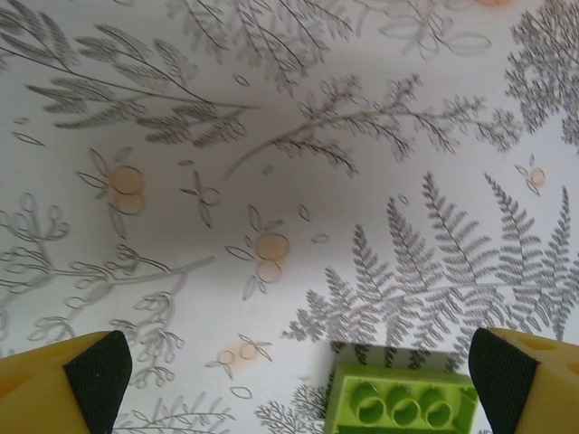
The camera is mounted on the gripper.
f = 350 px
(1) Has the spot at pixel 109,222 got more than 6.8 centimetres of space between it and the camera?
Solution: Yep.
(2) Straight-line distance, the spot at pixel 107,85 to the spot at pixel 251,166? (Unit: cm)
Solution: 5.7 centimetres.
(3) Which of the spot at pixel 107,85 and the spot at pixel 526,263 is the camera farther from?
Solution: The spot at pixel 526,263.
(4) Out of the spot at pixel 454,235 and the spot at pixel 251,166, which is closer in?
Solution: The spot at pixel 251,166.
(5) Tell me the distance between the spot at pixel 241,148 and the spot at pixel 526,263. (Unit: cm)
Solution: 14.1 centimetres.
